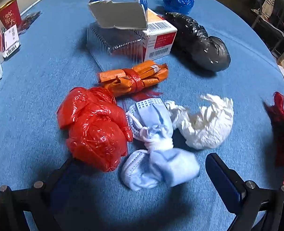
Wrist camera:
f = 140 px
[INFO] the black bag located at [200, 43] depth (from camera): 0.15m
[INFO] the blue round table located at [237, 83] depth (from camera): 0.19m
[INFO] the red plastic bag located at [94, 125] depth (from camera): 0.10m
